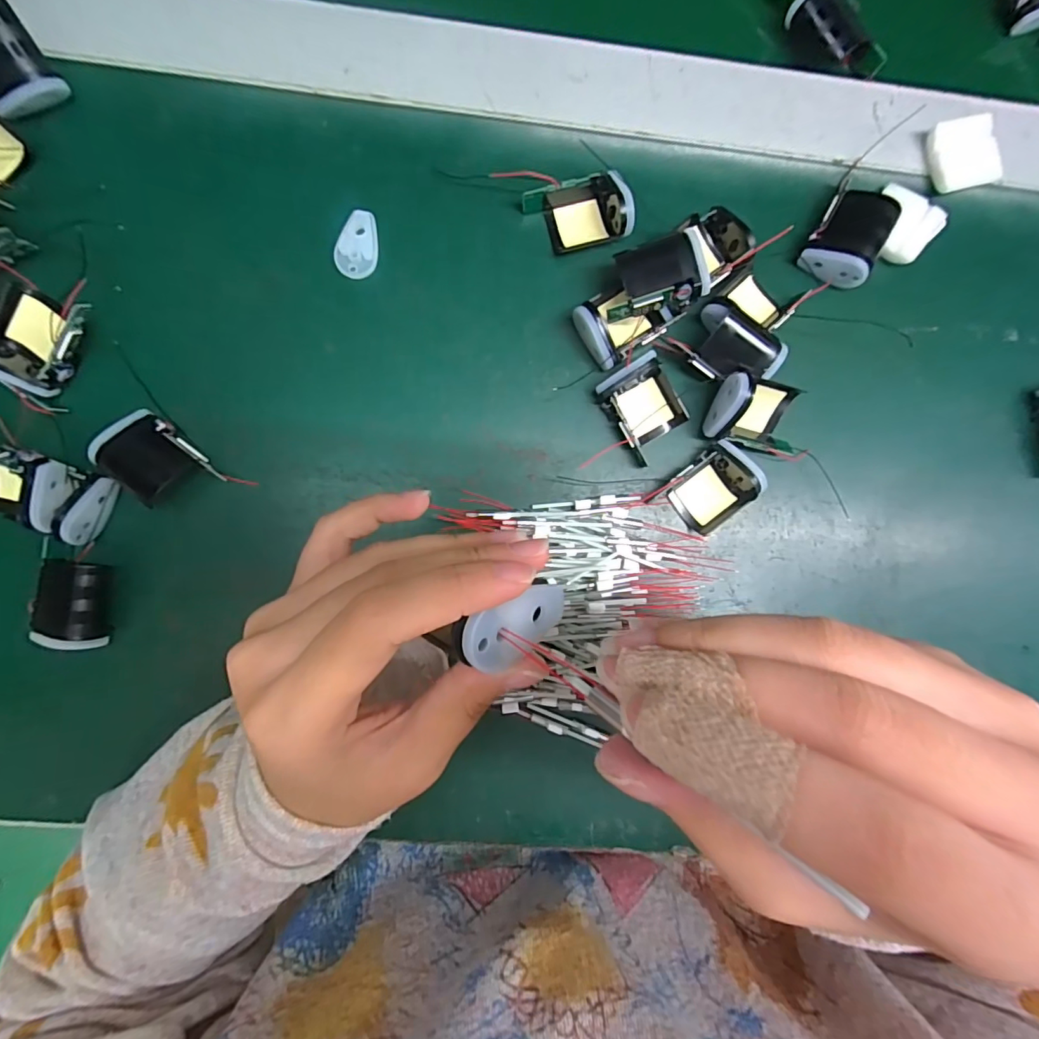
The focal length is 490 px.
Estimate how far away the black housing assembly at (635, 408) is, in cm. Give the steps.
Endpoints: (596, 386), (647, 465)
Actual size ≈ 5.1 cm
Size in the image = √((647 − 596)² + (465 − 386)²) = 94 px
Distance from the camera = focal length × actual size / size in the image = 490 × 5.1 / 94 = 26.6 cm
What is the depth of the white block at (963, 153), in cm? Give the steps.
Endpoints: (925, 160), (998, 145)
Actual size ≈ 4.2 cm
Size in the image = √((998 − 925)² + (160 − 145)²) = 75 px
Distance from the camera = focal length × actual size / size in the image = 490 × 4.2 / 75 = 27.4 cm
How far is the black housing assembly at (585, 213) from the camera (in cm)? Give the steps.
Endpoints: (522, 213), (627, 184)
Actual size ≈ 5.8 cm
Size in the image = √((627 − 522)² + (213 − 184)²) = 109 px
Distance from the camera = focal length × actual size / size in the image = 490 × 5.8 / 109 = 26.1 cm
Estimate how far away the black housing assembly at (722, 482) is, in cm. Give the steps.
Endpoints: (681, 519), (750, 458)
Actual size ≈ 5.0 cm
Size in the image = √((750 − 681)² + (519 − 458)²) = 92 px
Distance from the camera = focal length × actual size / size in the image = 490 × 5.0 / 92 = 26.6 cm
